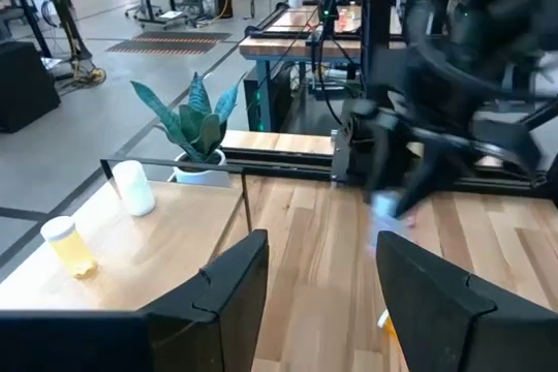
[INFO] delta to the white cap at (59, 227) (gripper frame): 23.1 cm left, then 8.2 cm down, then 17.7 cm forward
